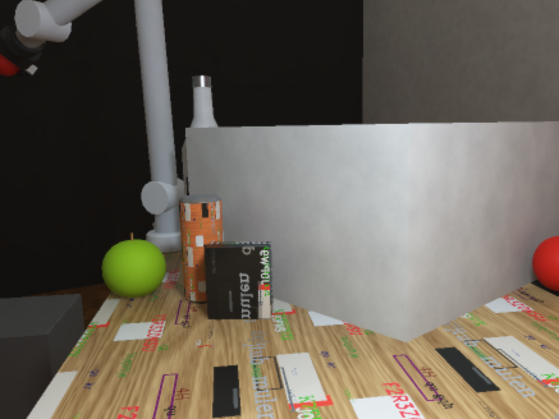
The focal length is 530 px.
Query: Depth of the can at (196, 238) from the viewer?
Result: 66.2 centimeters.
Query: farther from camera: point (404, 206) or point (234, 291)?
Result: Point (234, 291).
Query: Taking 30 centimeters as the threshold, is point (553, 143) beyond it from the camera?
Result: Yes.
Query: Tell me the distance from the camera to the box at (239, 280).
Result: 61.1 centimeters.
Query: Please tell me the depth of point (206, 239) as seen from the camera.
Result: 66.4 centimeters.
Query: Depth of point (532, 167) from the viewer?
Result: 68.9 centimeters.
